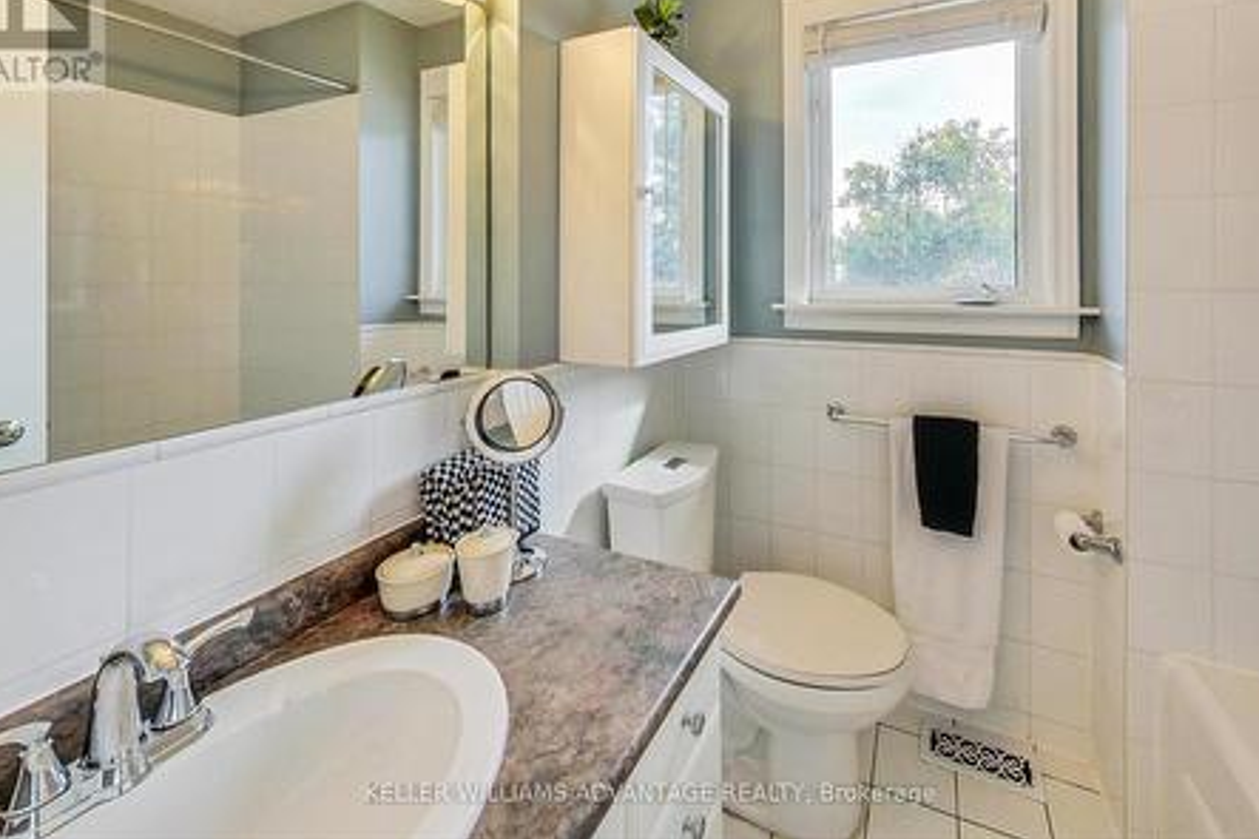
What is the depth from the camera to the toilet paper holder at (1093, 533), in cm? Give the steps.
Edge pixels: (1054, 525), (1121, 541)
True size across the line of sight: about 15.9 cm
Size in the image = sqrt((1121 - 1054)^2 + (541 - 525)^2) = 69 px
Focal length: about 580 px
Depth = focal length * true size / size in the image = 580 * 15.9 / 69 = 133.7 cm
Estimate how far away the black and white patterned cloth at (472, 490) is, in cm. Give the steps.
Edge pixels: (419, 496), (541, 496)
True size across the line of sight: about 21.4 cm
Size in the image = 541 - 419 = 122 px
Depth = focal length * true size / size in the image = 580 * 21.4 / 122 = 101.7 cm
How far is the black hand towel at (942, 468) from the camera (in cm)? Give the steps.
Edge pixels: (946, 415), (943, 533)
True size across the line of sight: about 32.0 cm
Size in the image = sqrt((946 - 943)^2 + (533 - 415)^2) = 118 px
Depth = focal length * true size / size in the image = 580 * 32.0 / 118 = 157.3 cm
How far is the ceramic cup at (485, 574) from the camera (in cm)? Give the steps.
Edge pixels: (486, 526), (486, 613)
True size across the line of sight: about 13.0 cm
Size in the image = 613 - 526 = 87 px
Depth = focal length * true size / size in the image = 580 * 13.0 / 87 = 86.7 cm
